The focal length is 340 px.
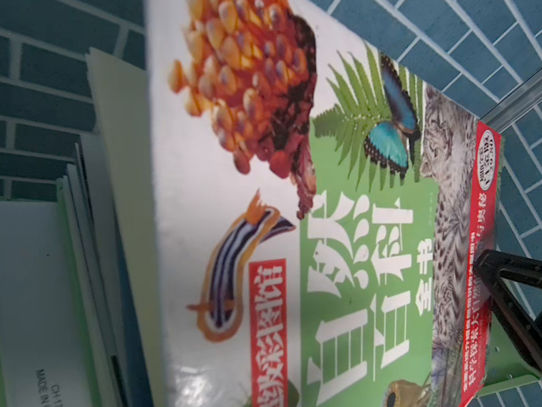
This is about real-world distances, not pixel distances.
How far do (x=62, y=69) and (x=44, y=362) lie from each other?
244 millimetres

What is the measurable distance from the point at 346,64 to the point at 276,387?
9.8 centimetres

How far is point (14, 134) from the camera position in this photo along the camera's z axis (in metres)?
0.375

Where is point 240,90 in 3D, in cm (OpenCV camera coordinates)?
(-0.6, -2.4, 8.6)

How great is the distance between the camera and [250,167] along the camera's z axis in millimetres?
88

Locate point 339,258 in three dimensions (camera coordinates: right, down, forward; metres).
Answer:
(0.024, 0.018, 0.114)

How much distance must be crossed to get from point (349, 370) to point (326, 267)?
0.039 metres

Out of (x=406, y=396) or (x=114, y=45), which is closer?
(x=406, y=396)

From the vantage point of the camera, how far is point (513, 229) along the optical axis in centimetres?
55.8

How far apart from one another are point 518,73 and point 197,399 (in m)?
0.641

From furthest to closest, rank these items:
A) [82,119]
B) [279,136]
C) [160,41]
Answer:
[82,119], [279,136], [160,41]

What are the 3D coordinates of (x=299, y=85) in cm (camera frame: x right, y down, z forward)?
(0.9, -3.0, 10.2)

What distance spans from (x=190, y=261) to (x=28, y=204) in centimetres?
15.4

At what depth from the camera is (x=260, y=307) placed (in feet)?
0.283

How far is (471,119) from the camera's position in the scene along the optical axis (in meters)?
0.192

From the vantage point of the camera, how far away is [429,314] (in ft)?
0.517

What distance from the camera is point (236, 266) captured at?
0.271 feet

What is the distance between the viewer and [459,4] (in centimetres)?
37.7

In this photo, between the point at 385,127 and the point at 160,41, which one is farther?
the point at 385,127

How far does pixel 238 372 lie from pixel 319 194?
0.054 metres

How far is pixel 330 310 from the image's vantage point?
109 mm

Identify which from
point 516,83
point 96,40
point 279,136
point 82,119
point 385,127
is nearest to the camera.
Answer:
point 279,136

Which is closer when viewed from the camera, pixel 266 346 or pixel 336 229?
pixel 266 346
